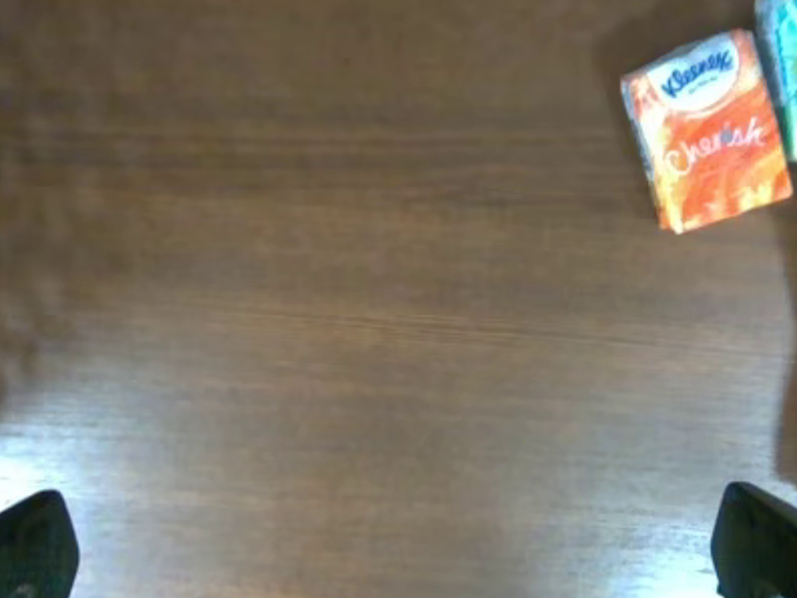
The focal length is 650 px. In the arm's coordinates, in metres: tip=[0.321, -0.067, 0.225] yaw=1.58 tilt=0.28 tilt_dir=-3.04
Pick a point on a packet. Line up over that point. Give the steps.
Packet: pixel (699, 107)
Spot straight below the gripper: (409, 275)
Gap right in the picture: about 0.124 m
Gap up in the picture: about 0.080 m
Picture right, in the arm's axes = (cos(yaw), sin(yaw)) = (cos(1.58), sin(1.58)) = (-0.009, 1.000)
Picture up, in the arm's axes = (-sin(yaw), cos(yaw)) = (-1.000, -0.009)
Move = gap right * picture right + gap up * picture up = 0.124 * (-0.009, 1.000) + 0.080 * (-1.000, -0.009) = (-0.081, 0.123) m
Goal = tip + move = (0.321, -0.067) + (-0.081, 0.123) = (0.240, 0.056) m
Length of the move = sqrt((-0.081)^2 + 0.123^2) = 0.147 m
Lined up before the move (within 0.02 m)? 0.147 >= 0.02, so no
